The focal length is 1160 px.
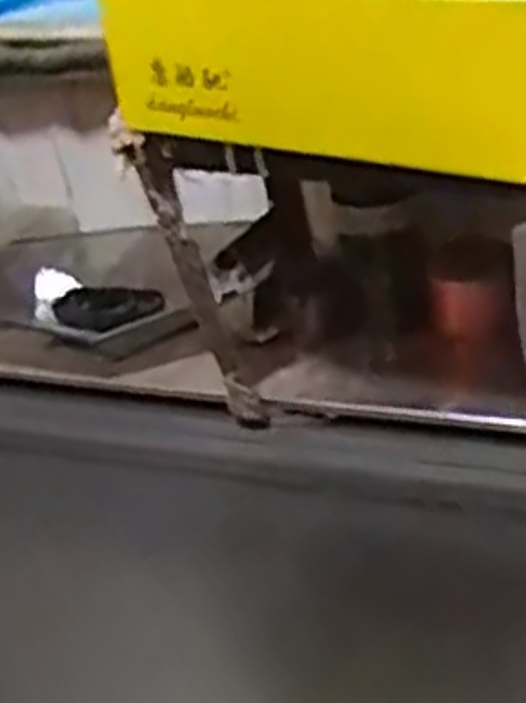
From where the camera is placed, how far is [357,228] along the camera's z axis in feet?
3.665

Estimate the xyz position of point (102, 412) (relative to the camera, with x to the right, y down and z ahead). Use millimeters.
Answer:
(-154, 60, 1134)

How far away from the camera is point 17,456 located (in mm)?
1132

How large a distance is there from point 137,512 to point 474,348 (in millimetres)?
363

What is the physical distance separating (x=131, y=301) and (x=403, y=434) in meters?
0.357

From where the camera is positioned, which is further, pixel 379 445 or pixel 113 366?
pixel 113 366

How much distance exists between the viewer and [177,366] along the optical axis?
1150 millimetres

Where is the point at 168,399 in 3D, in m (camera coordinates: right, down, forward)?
(-0.090, 0.047, 1.126)

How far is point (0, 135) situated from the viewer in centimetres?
144.0

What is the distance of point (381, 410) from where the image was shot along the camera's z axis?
0.995m

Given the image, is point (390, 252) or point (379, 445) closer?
point (379, 445)

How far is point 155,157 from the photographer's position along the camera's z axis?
0.940 meters

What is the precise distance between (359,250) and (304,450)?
203 millimetres

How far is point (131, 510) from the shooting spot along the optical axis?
1.098 meters

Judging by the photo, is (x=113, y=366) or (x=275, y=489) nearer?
(x=275, y=489)

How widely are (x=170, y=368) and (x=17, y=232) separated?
11.53 inches

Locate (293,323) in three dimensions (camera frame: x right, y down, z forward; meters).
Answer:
(0.031, -0.027, 1.137)

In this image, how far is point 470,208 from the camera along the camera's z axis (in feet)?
3.522

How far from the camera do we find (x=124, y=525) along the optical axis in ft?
3.624

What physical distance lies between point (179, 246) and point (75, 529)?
326 mm

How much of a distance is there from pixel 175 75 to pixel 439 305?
36.0 centimetres
